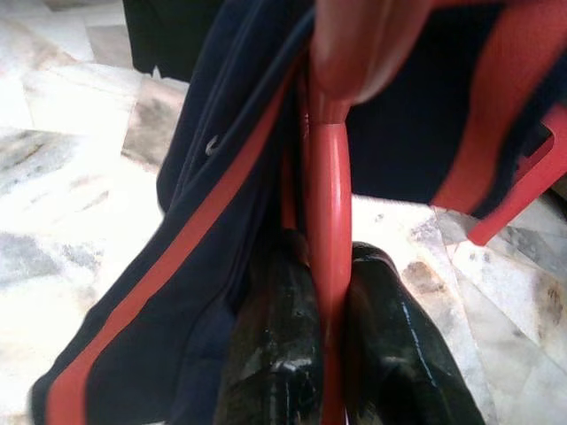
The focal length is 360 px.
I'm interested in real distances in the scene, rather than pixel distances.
The spot at pixel (393,277) and the spot at pixel (415,279) are nine hundred sixty-eight millimetres apart.
The camera is separated from the spot at pixel (276,297) by sixty-six millimetres.
The distance from the camera to the spot at pixel (33,334) is six hundred ninety-six millimetres.
Looking at the spot at pixel (489,367) and the spot at pixel (11,390), the one further back is the spot at pixel (489,367).
